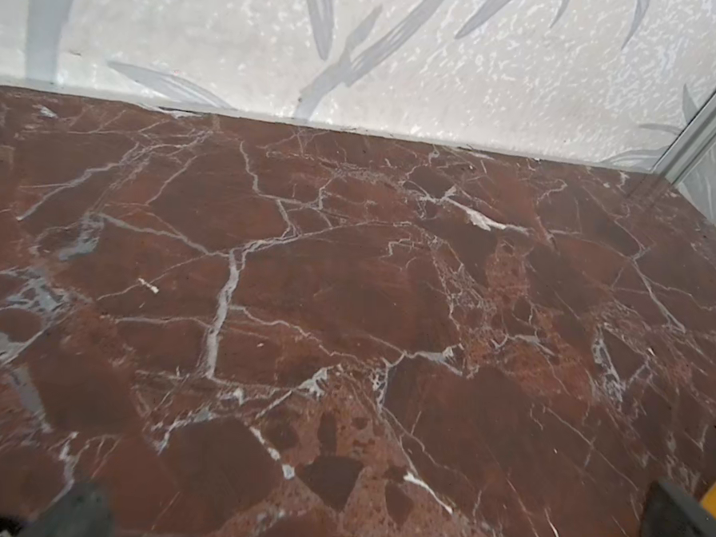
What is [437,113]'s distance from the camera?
552 mm

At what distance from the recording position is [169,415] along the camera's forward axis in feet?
0.81

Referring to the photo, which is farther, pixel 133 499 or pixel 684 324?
pixel 684 324

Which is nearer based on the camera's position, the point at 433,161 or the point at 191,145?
the point at 191,145

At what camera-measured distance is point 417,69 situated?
50.2cm

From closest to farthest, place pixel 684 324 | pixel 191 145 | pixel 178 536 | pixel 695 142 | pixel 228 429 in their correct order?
pixel 178 536 → pixel 228 429 → pixel 191 145 → pixel 684 324 → pixel 695 142

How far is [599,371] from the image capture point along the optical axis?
15.32 inches

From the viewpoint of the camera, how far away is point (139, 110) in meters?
0.37

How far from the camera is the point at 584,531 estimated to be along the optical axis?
0.965 ft

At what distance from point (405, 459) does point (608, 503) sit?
0.415 ft

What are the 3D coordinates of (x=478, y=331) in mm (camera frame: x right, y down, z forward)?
(81, 37, 364)

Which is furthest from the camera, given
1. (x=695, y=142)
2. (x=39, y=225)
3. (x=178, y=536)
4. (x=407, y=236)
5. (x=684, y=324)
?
(x=695, y=142)

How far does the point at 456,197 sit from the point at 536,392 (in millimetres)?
180

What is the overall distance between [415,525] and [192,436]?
0.350 feet

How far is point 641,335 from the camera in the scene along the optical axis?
17.37 inches

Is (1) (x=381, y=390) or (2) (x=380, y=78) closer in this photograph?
(1) (x=381, y=390)

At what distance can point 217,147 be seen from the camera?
0.38 m

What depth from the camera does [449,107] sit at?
553 millimetres

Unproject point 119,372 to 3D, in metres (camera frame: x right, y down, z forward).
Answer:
(-0.105, 0.042, 0.248)

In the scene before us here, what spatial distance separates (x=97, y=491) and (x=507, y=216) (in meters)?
0.43

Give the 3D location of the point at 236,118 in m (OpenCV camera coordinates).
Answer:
(-0.094, -0.110, 0.413)

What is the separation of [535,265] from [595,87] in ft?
0.99

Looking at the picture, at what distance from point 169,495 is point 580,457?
23.0 cm
